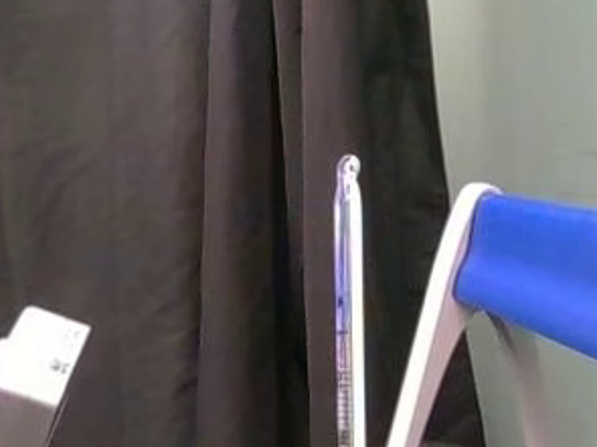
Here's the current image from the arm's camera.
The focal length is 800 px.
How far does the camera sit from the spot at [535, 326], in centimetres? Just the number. 42
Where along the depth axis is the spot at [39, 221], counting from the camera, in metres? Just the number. 1.18
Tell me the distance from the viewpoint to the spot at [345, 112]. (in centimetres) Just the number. 92
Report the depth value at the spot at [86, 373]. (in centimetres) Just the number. 119
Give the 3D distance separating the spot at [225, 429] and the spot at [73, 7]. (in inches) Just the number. 25
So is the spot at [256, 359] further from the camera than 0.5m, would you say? Yes
